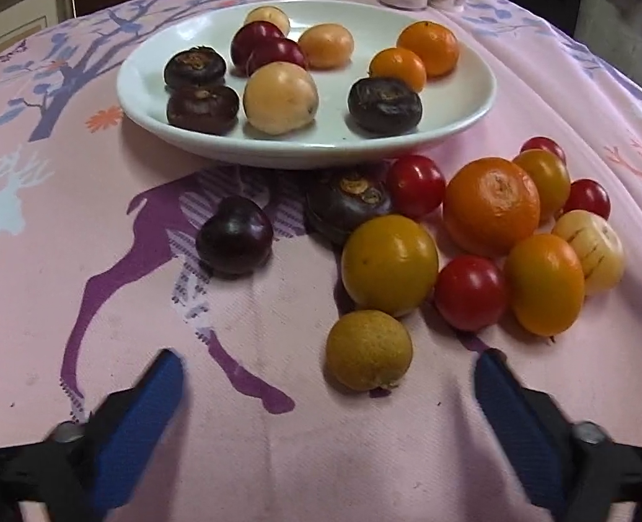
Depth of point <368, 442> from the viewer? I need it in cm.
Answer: 11.7
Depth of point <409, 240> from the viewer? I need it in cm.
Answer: 12.9
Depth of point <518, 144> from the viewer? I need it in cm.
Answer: 22.5
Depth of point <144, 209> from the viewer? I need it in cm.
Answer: 17.9
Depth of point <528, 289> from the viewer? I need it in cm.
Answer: 12.5
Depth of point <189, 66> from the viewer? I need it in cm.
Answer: 21.8
